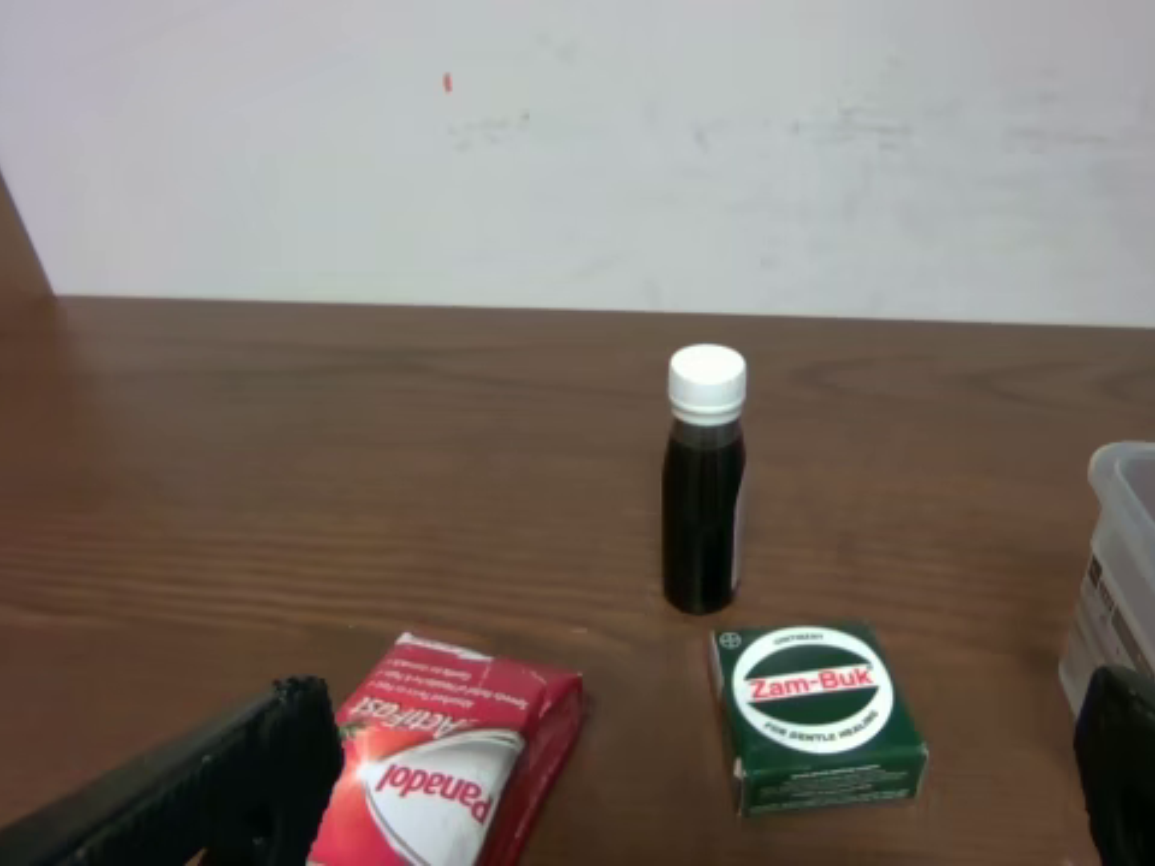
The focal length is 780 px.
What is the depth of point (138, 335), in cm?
58.7
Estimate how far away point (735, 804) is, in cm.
26.6
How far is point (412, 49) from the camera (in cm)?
53.4
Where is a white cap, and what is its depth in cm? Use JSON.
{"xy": [708, 371], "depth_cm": 29.0}
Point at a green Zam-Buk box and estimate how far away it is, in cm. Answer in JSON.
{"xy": [824, 744], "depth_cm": 25.7}
